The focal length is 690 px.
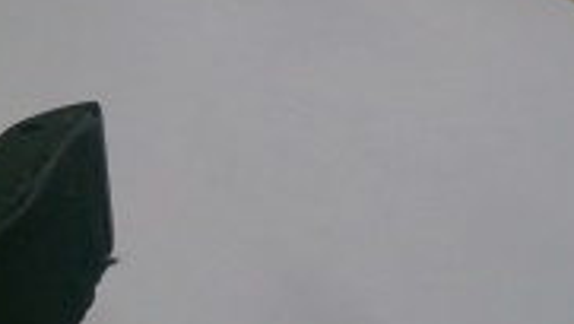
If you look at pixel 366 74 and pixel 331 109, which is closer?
pixel 331 109

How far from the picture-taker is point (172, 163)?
0.741 feet

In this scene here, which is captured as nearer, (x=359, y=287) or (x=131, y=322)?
(x=131, y=322)

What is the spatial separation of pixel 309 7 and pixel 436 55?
66 mm

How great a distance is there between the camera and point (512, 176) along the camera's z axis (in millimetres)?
272

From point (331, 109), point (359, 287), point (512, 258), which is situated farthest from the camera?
point (331, 109)

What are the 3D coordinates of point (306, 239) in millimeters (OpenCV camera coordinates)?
(6, 24, 217)

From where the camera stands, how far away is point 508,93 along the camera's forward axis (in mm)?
320

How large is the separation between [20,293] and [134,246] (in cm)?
12.7

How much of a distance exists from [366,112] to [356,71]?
0.096 feet

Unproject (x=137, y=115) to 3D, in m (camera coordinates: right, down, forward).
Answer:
(-0.050, -0.016, 0.238)

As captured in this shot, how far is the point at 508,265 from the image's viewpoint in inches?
9.20

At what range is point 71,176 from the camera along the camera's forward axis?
8.3 centimetres

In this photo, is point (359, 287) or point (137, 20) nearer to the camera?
point (359, 287)

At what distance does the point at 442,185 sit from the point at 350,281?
0.07m

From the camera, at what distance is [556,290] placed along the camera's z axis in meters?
0.23

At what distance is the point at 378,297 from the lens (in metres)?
0.21

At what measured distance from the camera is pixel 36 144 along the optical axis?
8.2cm

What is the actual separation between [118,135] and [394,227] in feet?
0.32

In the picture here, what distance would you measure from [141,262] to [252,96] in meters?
0.09

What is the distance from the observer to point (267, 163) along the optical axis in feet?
0.78

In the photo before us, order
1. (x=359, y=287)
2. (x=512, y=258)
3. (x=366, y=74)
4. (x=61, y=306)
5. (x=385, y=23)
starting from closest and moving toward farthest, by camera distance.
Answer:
(x=61, y=306) < (x=359, y=287) < (x=512, y=258) < (x=366, y=74) < (x=385, y=23)

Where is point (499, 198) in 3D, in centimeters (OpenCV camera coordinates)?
(8.0, 1.3, 25.8)
